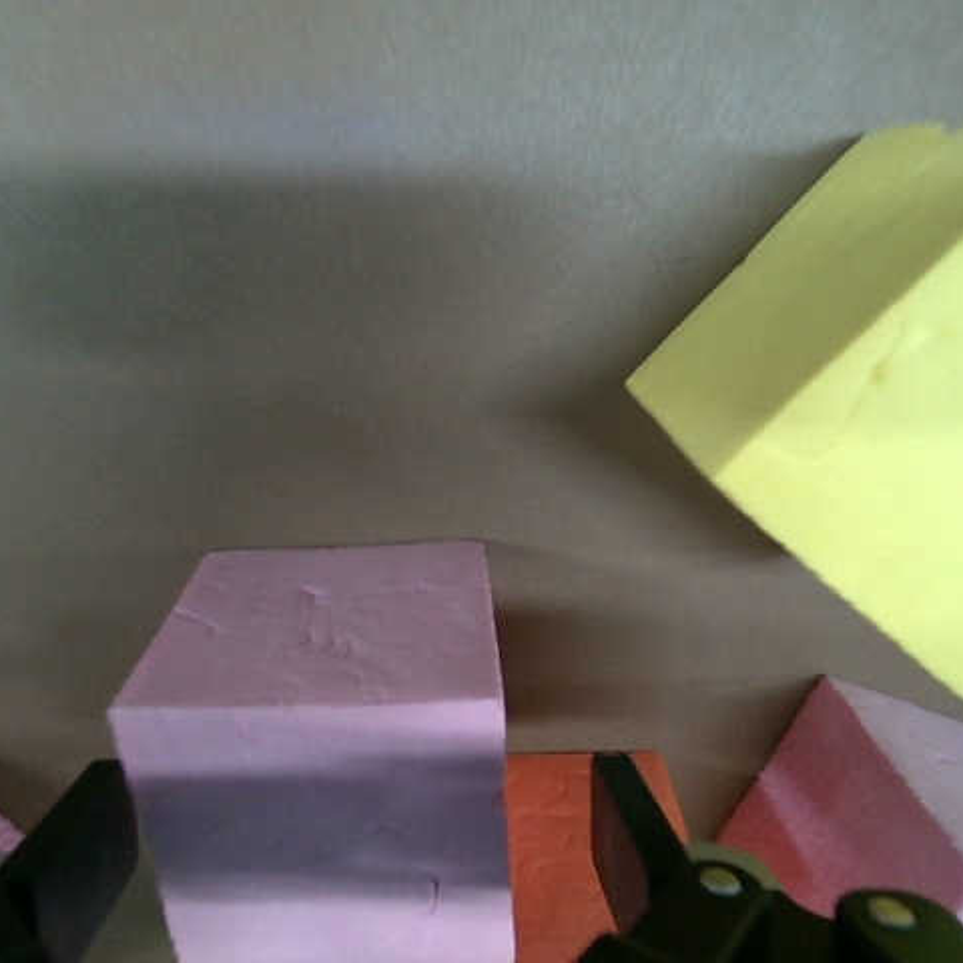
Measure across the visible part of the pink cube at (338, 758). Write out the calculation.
Real size ≈ 6.2 cm
Opposite edges: (125, 768), (504, 751)
Size in the image = √((504 - 125)² + (768 - 751)²) = 379 px
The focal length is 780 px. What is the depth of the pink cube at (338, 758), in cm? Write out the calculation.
Depth = focal length · real size / size in the image = 780 · 6.2 / 379 = 12.8 cm
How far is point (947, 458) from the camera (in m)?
0.102
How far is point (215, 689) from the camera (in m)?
0.128
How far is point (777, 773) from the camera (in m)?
0.186
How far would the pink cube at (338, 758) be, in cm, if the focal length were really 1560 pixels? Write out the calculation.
Depth = focal length · real size / size in the image = 1560 · 6.2 / 379 = 25.5 cm
